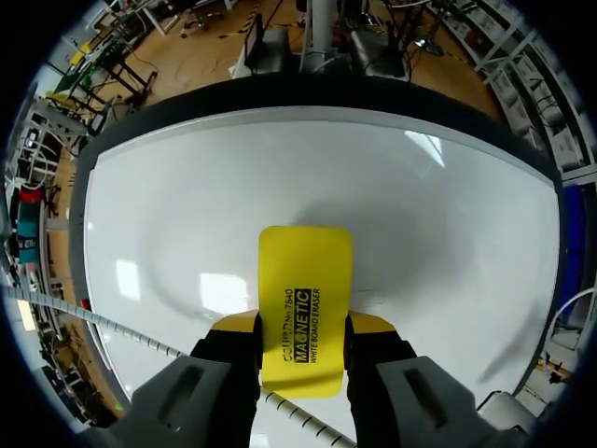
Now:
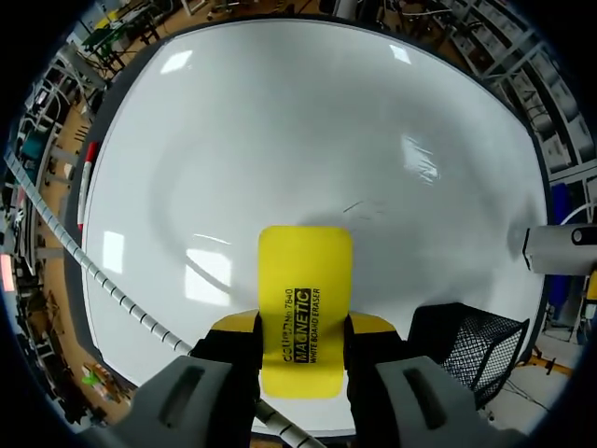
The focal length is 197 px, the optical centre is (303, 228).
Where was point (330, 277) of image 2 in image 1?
moved
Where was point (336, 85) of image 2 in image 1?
hidden
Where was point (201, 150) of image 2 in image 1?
hidden
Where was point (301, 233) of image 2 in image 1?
moved
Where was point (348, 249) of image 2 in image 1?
moved
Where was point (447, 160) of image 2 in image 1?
hidden
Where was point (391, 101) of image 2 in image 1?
hidden
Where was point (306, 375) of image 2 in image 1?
moved
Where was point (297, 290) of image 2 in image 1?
moved
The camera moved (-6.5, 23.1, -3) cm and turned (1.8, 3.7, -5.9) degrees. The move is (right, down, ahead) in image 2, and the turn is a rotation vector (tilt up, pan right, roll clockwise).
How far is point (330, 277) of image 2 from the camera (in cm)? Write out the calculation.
Same point in image 1: it moved, so can't triangulate
Estimated depth ≈ 9.0 cm
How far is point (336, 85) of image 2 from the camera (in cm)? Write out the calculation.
Same point in image 1: hidden, so can't triangulate
Estimated depth ≈ 16.9 cm
